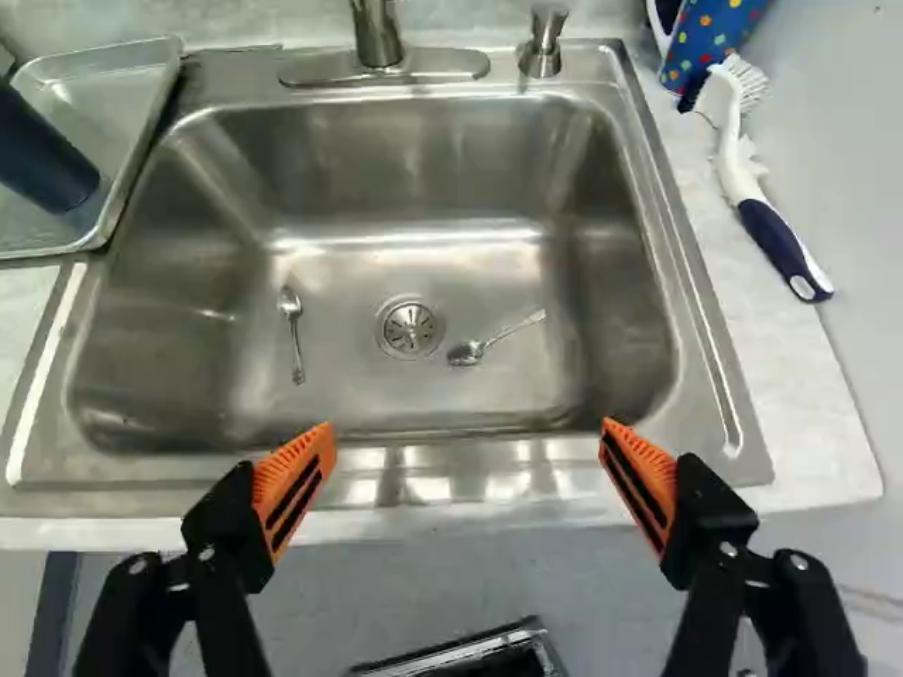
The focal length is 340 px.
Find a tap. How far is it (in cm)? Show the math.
Location: (380, 30)
Opposite edges: (356, 36), (396, 30)
Apparent size = √((396 − 356)² + (36 − 30)²) = 40 px
Physical size ≈ 4.6 cm
Depth = focal length × physical size ÷ apparent size = 340 × 4.6 ÷ 40 = 39.1 cm
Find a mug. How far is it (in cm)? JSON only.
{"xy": [713, 40], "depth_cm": 34.2}
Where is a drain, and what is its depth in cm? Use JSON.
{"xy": [408, 329], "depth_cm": 53.5}
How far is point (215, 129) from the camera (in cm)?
41.5
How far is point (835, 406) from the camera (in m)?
0.270
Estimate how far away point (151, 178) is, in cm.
37.3
